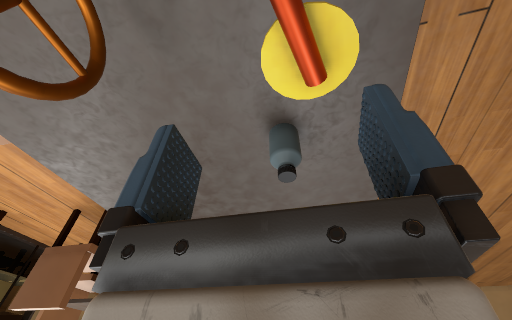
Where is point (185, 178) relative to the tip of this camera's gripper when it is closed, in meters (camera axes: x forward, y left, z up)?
(-0.003, 0.045, -0.024)

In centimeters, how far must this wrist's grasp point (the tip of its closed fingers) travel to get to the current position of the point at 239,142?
50.2

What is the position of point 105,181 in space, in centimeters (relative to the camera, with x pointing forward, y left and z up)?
(77.3, 49.3, -7.0)

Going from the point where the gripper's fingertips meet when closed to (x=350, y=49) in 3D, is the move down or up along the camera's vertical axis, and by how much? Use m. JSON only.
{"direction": "up", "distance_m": 0.097}

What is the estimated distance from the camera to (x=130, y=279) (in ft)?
0.21

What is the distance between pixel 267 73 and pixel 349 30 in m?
0.09

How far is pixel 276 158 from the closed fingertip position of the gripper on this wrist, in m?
0.39

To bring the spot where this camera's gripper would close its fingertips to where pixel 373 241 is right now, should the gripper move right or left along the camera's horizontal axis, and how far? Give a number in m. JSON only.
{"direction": "right", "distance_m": 0.021}

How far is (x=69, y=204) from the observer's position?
234.0cm

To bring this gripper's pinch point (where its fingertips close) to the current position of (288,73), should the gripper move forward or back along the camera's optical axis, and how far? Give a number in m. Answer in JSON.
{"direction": "forward", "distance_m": 0.127}

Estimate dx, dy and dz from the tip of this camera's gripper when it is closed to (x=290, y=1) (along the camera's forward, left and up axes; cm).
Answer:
(5.9, -2.0, 11.2)

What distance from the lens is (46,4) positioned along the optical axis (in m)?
0.40

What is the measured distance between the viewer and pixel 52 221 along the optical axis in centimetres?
262.3

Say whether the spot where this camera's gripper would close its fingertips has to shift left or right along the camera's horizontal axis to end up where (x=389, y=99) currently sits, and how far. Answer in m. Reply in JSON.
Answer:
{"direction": "right", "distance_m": 0.047}

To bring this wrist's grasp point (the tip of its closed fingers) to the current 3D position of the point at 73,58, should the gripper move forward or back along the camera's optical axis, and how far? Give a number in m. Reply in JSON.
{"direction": "forward", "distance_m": 0.169}

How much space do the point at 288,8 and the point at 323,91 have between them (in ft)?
0.35

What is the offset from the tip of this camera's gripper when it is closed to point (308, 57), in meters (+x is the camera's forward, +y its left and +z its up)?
(0.092, -0.042, 0.082)

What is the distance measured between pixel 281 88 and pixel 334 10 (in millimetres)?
89

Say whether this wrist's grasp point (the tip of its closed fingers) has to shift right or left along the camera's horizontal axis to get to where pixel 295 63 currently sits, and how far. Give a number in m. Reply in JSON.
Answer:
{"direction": "right", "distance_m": 0.034}

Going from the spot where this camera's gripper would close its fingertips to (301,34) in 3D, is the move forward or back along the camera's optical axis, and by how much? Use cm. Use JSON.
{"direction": "forward", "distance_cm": 7.7}
